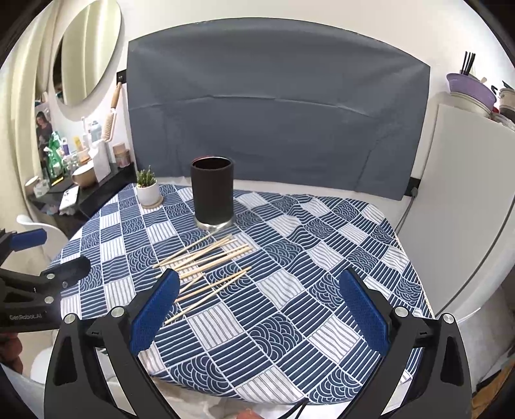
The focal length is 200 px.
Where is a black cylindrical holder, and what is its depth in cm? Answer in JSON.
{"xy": [211, 173], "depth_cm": 41.7}
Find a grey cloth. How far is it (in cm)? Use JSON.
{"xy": [303, 102], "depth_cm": 54.7}
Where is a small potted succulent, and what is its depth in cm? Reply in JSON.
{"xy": [147, 188], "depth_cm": 51.8}
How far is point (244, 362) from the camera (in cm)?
23.8
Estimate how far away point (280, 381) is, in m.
0.212
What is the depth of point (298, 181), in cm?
70.8
